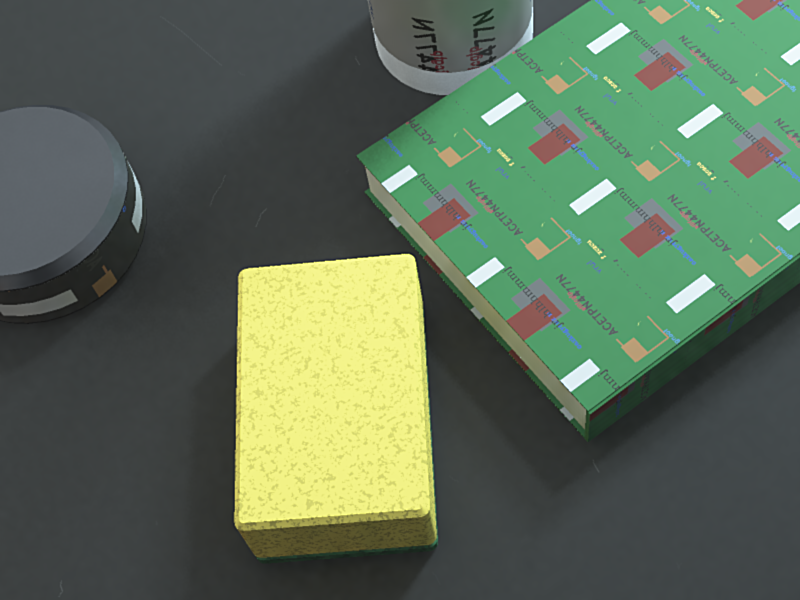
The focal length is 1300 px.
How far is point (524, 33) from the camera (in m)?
0.533
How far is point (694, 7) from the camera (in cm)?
51.7
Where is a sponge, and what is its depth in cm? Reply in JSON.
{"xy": [333, 411], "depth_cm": 43.5}
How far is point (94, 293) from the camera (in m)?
0.502
